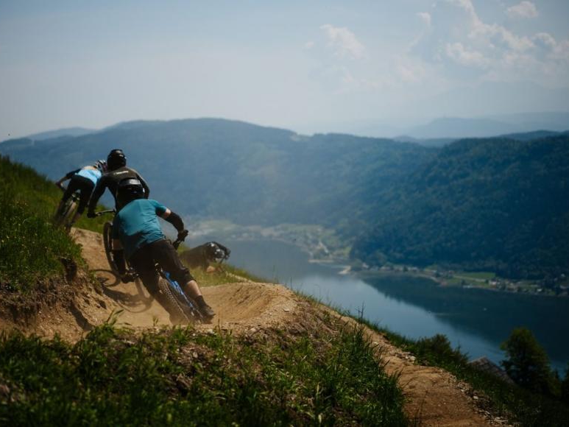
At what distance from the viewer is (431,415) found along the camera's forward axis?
6.77 metres

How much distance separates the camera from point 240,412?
4631 millimetres

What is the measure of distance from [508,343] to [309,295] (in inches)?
2099

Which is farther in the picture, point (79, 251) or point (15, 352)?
point (79, 251)

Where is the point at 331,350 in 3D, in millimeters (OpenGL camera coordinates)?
(706, -2076, -6694)

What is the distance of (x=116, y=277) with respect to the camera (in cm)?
954

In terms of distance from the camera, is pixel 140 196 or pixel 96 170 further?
pixel 96 170

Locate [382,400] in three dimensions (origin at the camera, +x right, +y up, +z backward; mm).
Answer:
(1342, -2571, -6135)

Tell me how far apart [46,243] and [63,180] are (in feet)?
10.5

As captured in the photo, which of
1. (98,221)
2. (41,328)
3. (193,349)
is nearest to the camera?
(193,349)

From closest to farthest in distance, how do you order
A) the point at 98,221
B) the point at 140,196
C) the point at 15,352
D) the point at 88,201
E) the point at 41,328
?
1. the point at 15,352
2. the point at 41,328
3. the point at 140,196
4. the point at 88,201
5. the point at 98,221

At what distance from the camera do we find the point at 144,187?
8309 millimetres

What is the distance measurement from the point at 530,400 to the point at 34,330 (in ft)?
32.5

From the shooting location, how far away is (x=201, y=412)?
14.5 ft

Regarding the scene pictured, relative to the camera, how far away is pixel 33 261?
6719 mm

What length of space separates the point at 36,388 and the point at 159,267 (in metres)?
3.12

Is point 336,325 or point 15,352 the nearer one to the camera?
point 15,352

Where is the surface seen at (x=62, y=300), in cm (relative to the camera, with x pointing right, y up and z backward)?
(-354, -138, -686)

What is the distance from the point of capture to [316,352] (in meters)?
6.50

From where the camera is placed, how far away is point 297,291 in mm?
9383

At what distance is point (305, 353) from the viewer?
6.28 m

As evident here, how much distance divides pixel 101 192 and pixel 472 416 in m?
7.68

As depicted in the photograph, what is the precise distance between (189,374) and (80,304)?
335cm
